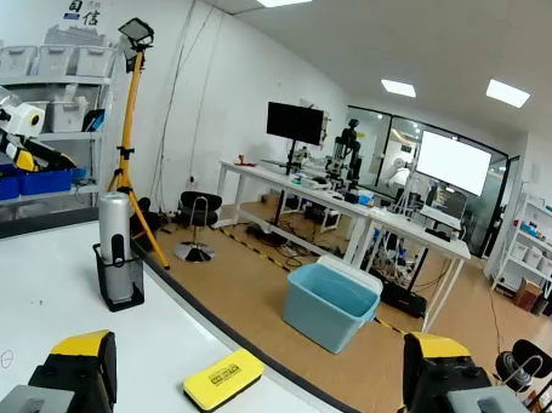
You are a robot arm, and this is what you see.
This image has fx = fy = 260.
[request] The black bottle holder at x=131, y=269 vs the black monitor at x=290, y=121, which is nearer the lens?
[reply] black bottle holder
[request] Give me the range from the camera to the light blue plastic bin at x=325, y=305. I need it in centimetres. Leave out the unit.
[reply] 133.1
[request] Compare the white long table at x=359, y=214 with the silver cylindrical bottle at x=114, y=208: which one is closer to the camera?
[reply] silver cylindrical bottle
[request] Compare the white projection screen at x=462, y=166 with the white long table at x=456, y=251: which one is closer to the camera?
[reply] white long table
